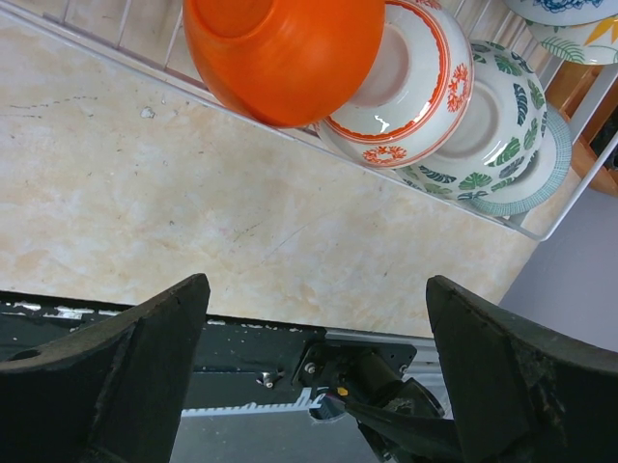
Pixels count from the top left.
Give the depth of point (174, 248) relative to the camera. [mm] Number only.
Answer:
328
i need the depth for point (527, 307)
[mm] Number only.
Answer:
644
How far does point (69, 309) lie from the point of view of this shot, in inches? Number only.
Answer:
12.2
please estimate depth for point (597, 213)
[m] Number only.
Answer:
0.591
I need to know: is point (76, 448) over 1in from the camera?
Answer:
yes
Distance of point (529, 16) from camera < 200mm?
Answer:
no
